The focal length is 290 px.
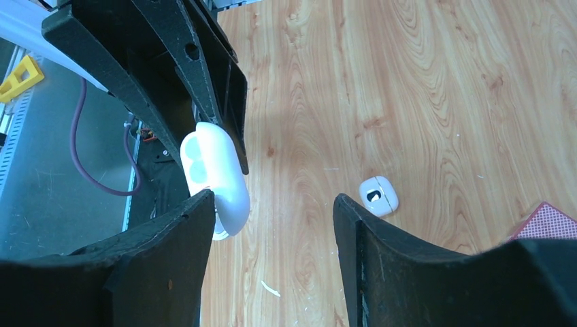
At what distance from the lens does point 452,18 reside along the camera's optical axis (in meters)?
0.47

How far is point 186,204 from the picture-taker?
0.12 meters

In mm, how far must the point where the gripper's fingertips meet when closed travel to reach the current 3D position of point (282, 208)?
305

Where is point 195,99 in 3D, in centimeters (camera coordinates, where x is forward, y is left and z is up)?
(17.3, 5.3, 3.7)

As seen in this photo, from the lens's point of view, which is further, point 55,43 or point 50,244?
point 50,244

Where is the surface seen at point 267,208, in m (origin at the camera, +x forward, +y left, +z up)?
(0.457, 0.029, -0.072)

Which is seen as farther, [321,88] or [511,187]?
[321,88]

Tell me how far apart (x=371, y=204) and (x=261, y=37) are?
38.9 centimetres

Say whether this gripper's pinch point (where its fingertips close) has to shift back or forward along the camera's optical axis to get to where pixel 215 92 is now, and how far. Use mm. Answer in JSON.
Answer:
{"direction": "forward", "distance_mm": 38}

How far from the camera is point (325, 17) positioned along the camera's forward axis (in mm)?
548

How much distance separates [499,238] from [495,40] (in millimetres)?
299

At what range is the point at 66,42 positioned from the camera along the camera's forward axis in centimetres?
14.8

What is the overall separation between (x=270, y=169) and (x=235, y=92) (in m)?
0.27

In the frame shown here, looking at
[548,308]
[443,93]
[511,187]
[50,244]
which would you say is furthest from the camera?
[50,244]

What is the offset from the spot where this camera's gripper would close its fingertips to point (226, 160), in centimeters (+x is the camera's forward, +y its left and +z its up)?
(0.6, 2.5, 1.9)

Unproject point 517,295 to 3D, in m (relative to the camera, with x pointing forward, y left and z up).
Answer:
(0.035, -0.028, -0.016)

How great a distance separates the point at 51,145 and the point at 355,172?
0.65 m

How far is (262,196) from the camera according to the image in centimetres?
46.5

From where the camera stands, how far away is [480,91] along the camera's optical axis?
1.393 ft

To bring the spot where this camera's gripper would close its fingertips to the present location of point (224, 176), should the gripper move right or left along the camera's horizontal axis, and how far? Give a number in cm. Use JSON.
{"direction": "left", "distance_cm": 2.6}

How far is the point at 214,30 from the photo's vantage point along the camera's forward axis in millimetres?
197

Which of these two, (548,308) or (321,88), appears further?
(321,88)

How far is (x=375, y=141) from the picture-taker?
0.44 metres

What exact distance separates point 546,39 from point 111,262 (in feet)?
1.93

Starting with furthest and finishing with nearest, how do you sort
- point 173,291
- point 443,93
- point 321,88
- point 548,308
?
point 321,88, point 443,93, point 173,291, point 548,308

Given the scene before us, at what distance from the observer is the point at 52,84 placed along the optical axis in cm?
70.8

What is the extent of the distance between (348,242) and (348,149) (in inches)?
13.85
